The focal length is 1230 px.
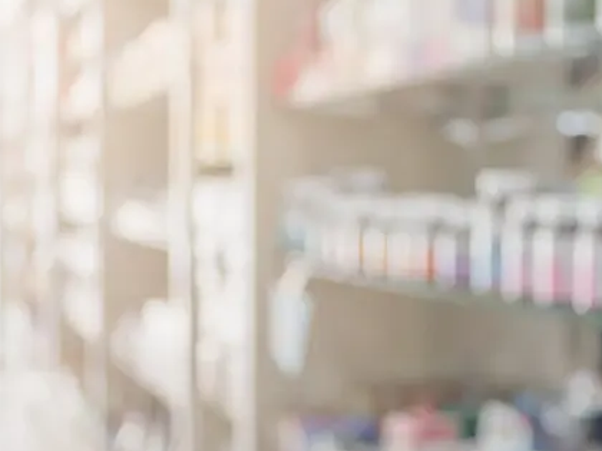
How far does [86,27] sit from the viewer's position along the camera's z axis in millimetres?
4561

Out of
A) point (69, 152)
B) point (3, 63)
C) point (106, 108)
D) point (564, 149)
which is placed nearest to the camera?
point (564, 149)

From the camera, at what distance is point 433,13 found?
1618mm

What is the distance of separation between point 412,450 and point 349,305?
0.51 meters

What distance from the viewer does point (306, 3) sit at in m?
2.18

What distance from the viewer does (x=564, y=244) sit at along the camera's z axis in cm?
126

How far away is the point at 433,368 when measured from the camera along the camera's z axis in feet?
7.29

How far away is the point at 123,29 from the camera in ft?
12.7

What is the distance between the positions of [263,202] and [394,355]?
0.37 metres

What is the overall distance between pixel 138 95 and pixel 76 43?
1397 mm

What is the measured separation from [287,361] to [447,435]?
470mm

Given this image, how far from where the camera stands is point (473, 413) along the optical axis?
1873 millimetres

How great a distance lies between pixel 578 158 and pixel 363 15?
0.39 m

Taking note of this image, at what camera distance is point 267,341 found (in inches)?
86.1

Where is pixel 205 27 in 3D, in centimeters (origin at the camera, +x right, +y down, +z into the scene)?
(-21, -44, 275)

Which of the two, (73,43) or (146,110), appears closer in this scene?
(146,110)

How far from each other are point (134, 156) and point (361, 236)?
2.19 meters

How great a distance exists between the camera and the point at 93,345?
419 cm

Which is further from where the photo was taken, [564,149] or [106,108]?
[106,108]

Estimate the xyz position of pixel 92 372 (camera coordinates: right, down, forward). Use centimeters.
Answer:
(-74, 52, 436)

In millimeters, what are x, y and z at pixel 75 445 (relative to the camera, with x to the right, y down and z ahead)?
(-790, 773, 4326)

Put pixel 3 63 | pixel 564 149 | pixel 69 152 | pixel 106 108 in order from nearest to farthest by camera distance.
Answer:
pixel 564 149
pixel 106 108
pixel 69 152
pixel 3 63

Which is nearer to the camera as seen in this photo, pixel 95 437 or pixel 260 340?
pixel 260 340
